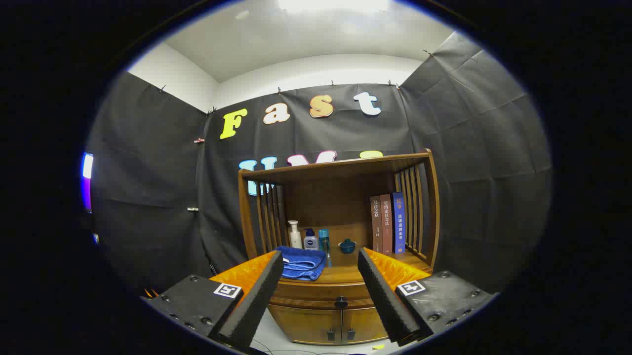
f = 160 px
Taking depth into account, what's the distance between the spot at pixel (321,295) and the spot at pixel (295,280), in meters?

Around 0.096 metres

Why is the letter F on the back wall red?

The letter F on the back wall is actually yellow, not red.

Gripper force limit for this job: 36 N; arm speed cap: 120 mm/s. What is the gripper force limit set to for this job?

The gripper force limit is set to 36 N.

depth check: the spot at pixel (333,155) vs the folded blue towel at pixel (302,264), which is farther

The spot at pixel (333,155)

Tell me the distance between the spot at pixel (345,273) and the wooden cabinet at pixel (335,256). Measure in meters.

Around 0.166 metres

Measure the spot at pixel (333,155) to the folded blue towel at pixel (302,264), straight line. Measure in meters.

Around 0.916 metres

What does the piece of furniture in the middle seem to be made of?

It seems to be made of brown wood.

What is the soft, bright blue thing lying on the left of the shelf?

A folded blue towel

